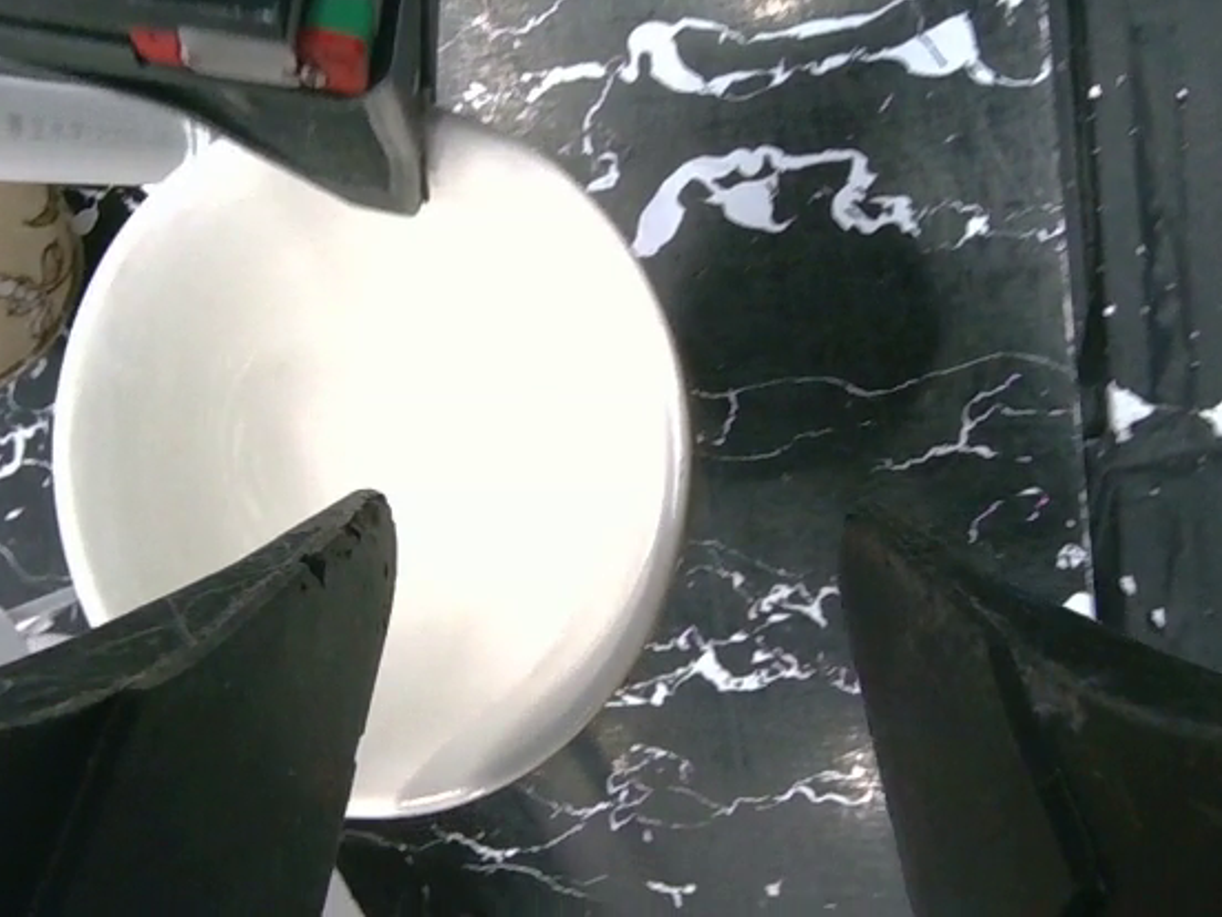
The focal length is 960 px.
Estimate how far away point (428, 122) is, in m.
0.15
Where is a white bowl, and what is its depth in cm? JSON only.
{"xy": [324, 346], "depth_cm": 18.5}
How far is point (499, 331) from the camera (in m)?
0.18
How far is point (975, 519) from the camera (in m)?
0.26
